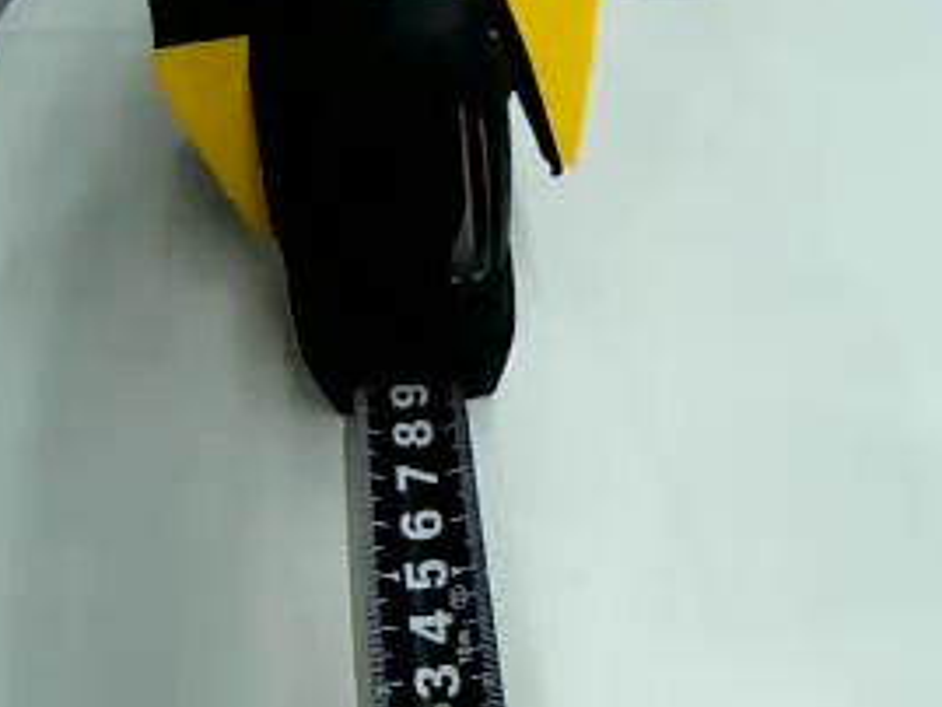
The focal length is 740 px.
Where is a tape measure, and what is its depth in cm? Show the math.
Pixel: (425, 582)
Edges: (361, 630), (490, 616)
Size in the image = sqrt((490 - 361)^2 + (630 - 616)^2) = 130 px
Physical size: about 2.3 cm
Depth = focal length * physical size / size in the image = 740 * 2.3 / 130 = 13.1 cm
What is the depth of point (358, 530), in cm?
14.3
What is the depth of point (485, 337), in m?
0.141
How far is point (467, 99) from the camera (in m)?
0.110
